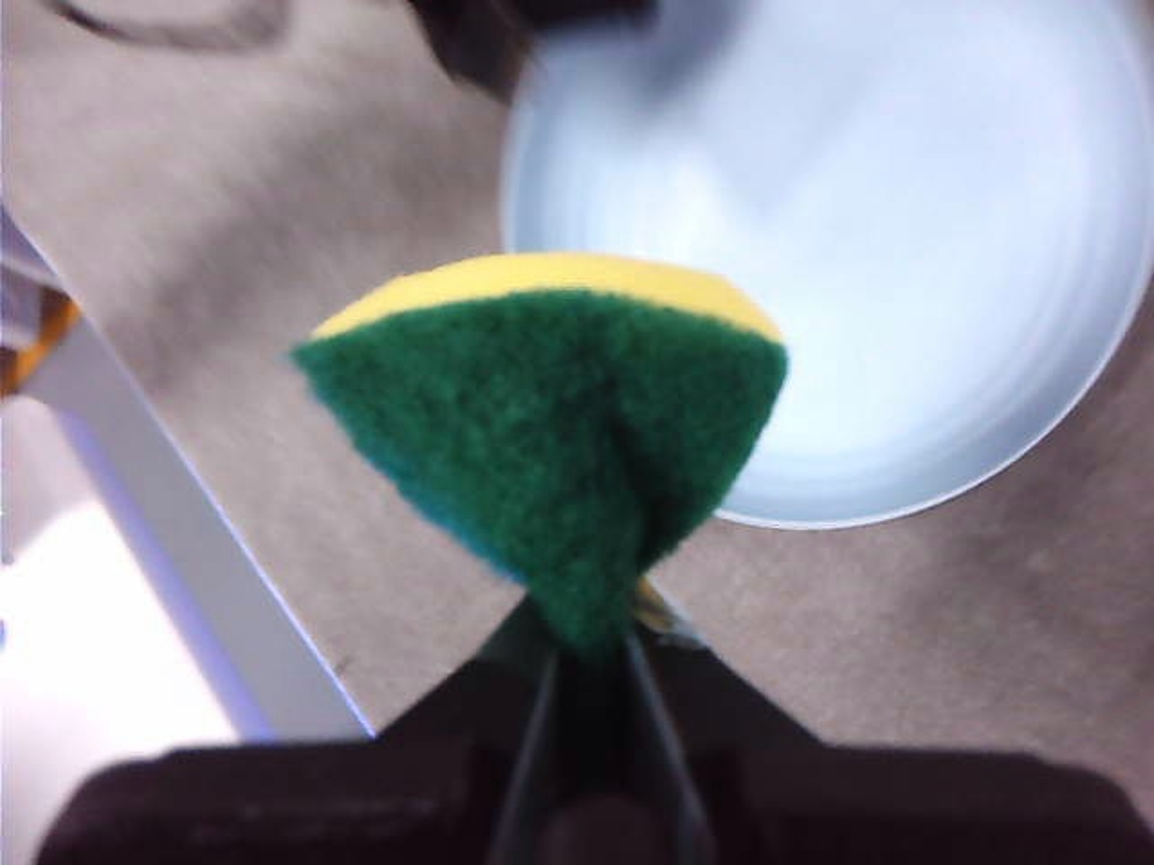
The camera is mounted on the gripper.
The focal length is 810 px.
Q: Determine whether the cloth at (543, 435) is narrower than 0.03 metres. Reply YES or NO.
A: NO
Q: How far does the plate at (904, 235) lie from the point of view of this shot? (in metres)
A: 0.293 metres from the camera.
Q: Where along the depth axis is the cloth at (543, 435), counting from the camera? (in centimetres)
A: Estimated at 9.2 centimetres.
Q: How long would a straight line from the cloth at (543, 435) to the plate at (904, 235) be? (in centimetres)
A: The distance is about 24.3 centimetres.
